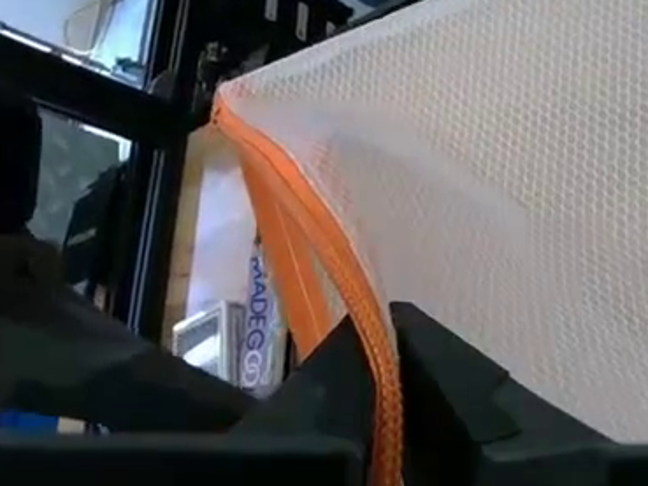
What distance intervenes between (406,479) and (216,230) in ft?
1.20

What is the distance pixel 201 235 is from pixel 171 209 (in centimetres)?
5.4

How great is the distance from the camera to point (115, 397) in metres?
0.12

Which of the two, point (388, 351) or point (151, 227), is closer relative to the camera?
point (388, 351)

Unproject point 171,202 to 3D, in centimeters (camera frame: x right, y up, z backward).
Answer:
(-13.1, 3.5, -48.9)

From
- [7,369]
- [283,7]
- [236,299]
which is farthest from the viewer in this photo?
[283,7]

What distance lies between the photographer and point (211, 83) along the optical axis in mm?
530

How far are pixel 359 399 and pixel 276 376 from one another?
10.77 inches

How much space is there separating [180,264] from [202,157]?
0.302ft

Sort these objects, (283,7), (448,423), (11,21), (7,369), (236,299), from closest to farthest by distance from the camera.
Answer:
(448,423), (7,369), (236,299), (283,7), (11,21)

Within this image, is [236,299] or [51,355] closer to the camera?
[51,355]

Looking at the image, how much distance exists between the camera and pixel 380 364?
3.12 inches

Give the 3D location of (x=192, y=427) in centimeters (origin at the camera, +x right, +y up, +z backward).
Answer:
(-2.9, -4.1, -12.7)

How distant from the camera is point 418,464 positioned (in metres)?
0.08

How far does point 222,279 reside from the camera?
41.3cm

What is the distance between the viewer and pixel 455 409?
0.211ft

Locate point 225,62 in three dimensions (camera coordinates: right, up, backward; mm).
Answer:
(-95, 175, -545)

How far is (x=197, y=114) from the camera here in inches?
20.00

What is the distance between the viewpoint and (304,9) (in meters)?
0.60

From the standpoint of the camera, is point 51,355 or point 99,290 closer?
point 51,355

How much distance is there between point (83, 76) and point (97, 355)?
37.6 centimetres

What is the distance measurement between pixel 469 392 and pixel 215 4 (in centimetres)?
54.2

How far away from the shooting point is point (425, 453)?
0.248 feet
